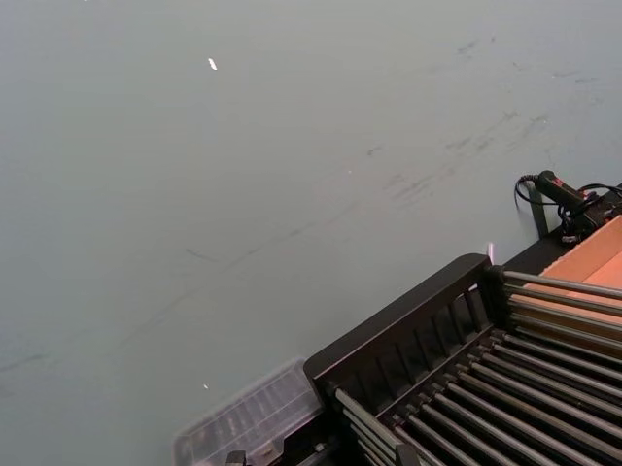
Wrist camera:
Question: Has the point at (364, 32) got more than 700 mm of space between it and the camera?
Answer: No.

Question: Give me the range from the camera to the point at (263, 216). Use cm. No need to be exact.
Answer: 40 cm.

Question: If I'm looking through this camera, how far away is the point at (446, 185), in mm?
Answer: 489 mm.

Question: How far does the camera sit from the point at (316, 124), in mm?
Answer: 406 mm.

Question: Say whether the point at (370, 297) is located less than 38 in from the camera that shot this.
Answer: Yes.

